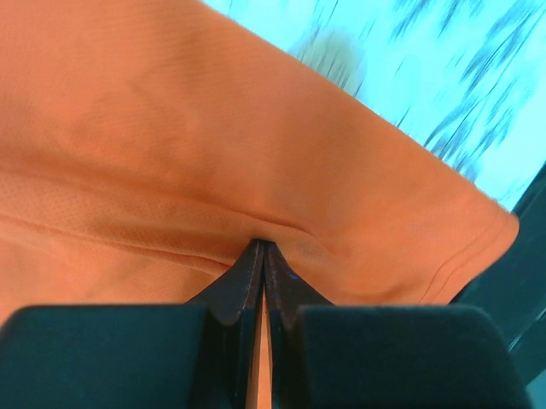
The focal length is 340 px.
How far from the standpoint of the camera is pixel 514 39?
119 millimetres

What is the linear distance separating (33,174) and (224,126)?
0.221ft

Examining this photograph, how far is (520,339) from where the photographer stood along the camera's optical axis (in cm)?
22.7

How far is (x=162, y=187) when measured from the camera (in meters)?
0.122

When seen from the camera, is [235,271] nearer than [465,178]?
Yes

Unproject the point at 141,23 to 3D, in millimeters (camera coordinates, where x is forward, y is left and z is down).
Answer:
(97, 37, -54)

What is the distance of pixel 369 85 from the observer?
120 millimetres

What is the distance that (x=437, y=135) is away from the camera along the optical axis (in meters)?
0.135

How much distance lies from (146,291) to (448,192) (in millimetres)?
137

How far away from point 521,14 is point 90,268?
0.185 m

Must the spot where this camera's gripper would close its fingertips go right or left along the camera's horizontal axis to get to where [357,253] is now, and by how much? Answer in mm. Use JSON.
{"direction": "right", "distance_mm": 42}

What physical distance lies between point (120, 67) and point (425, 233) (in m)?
0.138

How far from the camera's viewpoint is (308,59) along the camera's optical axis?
0.368ft

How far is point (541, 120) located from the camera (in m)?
0.139

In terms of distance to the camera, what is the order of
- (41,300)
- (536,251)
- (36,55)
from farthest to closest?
(536,251) > (41,300) > (36,55)

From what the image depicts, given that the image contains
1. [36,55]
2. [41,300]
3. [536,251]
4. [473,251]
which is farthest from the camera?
[536,251]

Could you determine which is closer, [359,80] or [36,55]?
[36,55]

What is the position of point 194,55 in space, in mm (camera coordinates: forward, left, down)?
(104, 22, -47)

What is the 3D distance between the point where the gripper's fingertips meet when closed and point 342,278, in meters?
0.040

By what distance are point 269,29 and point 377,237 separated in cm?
9.5

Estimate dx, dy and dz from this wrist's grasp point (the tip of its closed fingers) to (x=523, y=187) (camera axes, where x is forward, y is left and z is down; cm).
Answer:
(0.7, -12.3, -2.7)

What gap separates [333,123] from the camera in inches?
4.80

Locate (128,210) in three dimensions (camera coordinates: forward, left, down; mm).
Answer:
(122, 50, 1)

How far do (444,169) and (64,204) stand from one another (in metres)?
0.148

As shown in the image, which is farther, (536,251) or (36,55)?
(536,251)

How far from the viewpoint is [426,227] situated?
14.9 centimetres

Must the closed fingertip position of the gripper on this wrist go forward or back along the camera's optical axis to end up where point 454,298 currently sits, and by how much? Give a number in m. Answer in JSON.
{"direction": "forward", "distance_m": 0.043}
